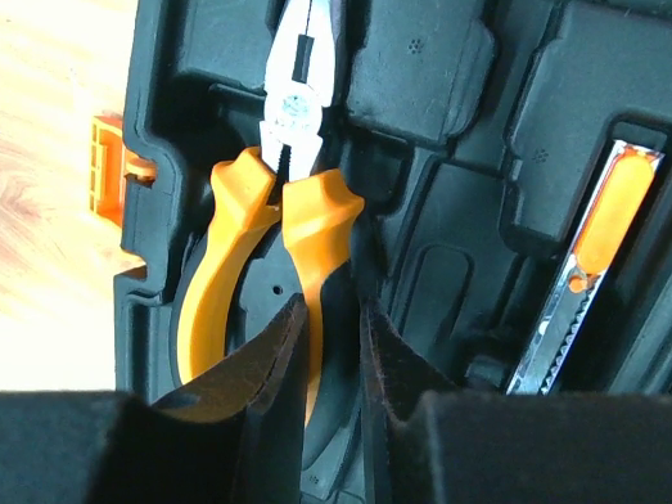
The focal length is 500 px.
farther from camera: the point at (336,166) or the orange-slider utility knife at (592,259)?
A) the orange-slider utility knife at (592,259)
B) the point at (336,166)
B)
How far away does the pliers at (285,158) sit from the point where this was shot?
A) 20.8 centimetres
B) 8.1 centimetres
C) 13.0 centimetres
C)
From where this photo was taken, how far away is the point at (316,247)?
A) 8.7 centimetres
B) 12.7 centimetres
B)
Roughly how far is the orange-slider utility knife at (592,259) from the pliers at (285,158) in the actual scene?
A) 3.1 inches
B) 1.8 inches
A)
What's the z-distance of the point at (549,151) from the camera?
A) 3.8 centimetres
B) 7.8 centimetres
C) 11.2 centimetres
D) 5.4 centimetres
C)
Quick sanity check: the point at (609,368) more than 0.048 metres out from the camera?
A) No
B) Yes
B)
